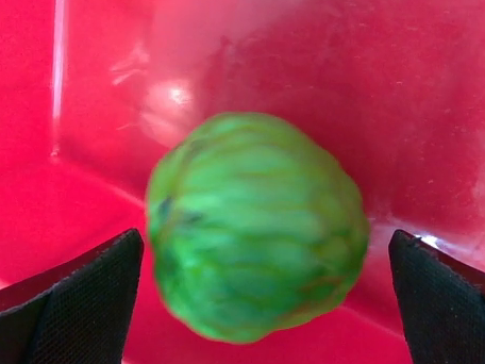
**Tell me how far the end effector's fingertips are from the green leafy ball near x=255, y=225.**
3.4 cm

